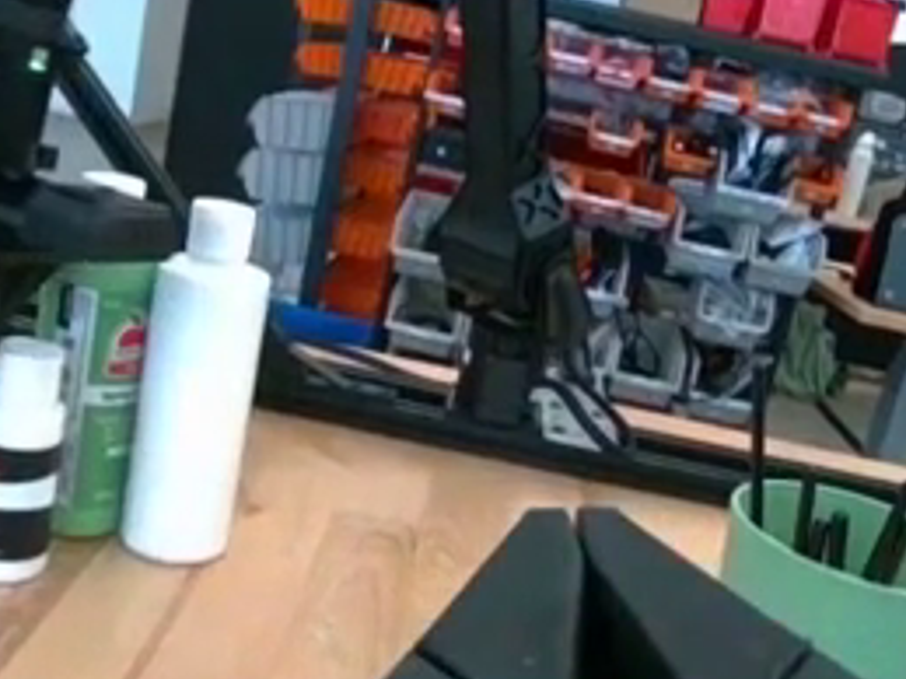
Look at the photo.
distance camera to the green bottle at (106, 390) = 19.3 in.
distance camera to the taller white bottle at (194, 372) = 19.3 in.
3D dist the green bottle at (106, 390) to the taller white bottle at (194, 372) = 1.5 in.
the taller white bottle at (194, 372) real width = 1.8 in.
